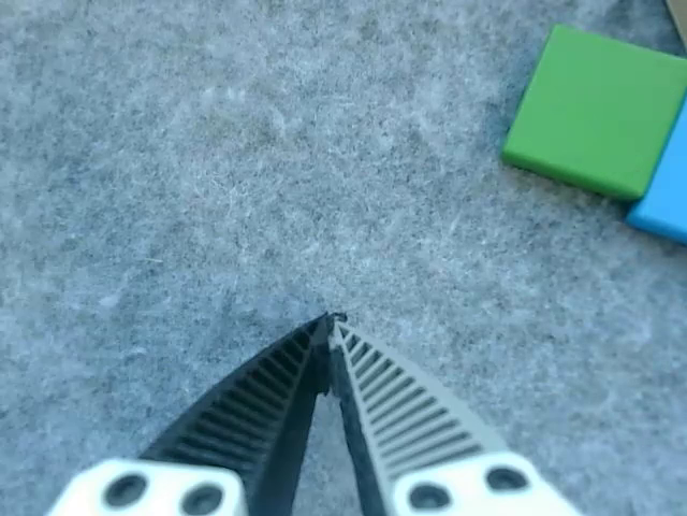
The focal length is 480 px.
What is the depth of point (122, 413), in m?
0.14
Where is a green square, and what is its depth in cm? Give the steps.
Location: (602, 101)
Endpoints: (573, 182), (621, 42)
Apparent size = sqrt((621 - 573)^2 + (182 - 42)^2) = 148 px
Real size ≈ 3.6 cm
Distance = focal length * real size / apparent size = 480 * 3.6 / 148 = 11.7 cm
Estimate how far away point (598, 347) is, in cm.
12.4
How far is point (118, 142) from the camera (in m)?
0.15
